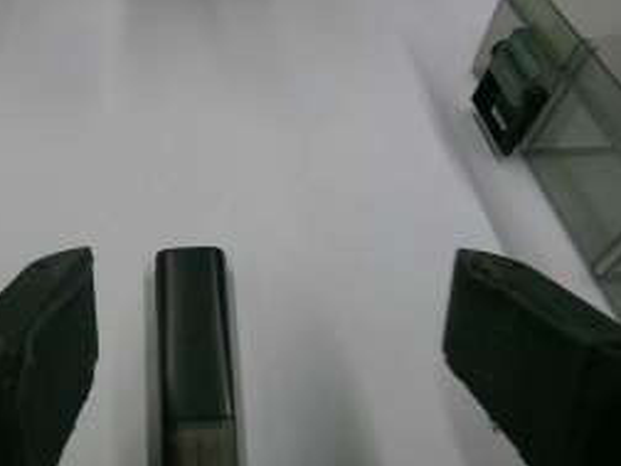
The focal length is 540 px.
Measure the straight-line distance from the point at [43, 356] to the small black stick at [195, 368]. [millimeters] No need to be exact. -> 56
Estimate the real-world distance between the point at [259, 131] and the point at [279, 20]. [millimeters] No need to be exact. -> 68
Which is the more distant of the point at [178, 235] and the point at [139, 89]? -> point at [139, 89]
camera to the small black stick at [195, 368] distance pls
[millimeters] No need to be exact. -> 117
